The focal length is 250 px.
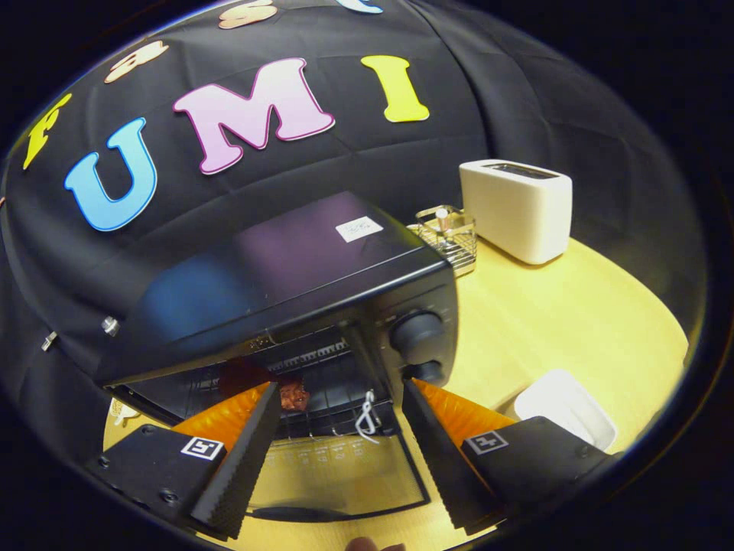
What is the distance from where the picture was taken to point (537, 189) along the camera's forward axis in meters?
0.278

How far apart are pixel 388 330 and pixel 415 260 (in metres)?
0.048

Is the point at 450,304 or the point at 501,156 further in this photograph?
the point at 501,156

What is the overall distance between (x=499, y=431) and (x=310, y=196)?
632mm

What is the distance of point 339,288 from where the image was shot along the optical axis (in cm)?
12.8

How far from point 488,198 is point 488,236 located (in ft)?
0.300

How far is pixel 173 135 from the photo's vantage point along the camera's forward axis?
14.59 inches

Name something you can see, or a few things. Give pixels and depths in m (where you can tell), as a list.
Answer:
- toaster oven (300, 298): 0.130 m
- wire rack (330, 383)
- white slot toaster (518, 208): 0.338 m
- white tray (563, 409)
- small wire basket (449, 241)
- white sticker (358, 228): 0.187 m

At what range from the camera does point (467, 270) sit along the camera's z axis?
396 mm

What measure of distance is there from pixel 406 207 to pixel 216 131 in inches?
22.17

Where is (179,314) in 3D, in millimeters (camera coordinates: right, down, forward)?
(-144, 34, 152)

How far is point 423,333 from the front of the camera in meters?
0.132

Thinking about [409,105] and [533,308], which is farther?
[409,105]

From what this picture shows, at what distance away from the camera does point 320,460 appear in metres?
0.186

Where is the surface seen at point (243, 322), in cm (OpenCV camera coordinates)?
(-6.8, 3.0, 12.4)

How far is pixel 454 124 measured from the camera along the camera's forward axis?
611 millimetres

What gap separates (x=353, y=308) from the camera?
0.402 ft

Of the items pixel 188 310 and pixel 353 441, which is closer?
pixel 188 310
